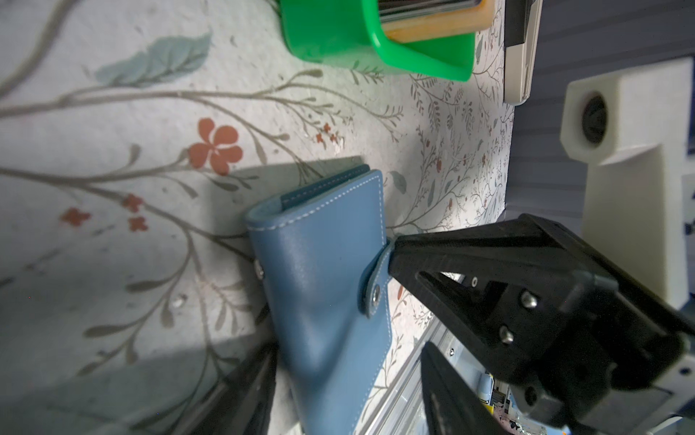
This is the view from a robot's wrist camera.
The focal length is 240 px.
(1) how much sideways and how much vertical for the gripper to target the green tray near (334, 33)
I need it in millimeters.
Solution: 3 mm to the left; 100 mm up
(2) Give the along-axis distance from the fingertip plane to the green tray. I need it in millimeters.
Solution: 21 mm
